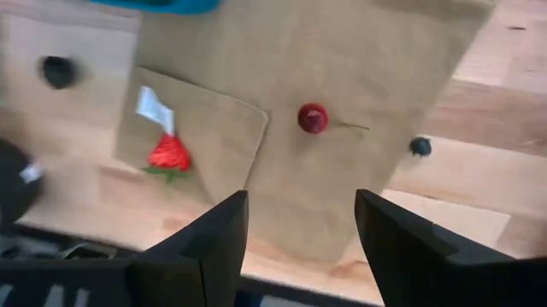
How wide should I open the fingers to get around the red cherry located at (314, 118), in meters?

That'd be about 0.023 m.

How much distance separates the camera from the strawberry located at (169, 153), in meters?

Depth: 0.226 m.

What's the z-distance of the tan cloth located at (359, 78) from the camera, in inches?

Roughly 8.2 in from the viewpoint.

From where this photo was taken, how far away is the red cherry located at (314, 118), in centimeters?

Depth: 20.8 cm.

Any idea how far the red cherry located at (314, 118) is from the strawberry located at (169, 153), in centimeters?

Roughly 12.0 cm in a straight line.

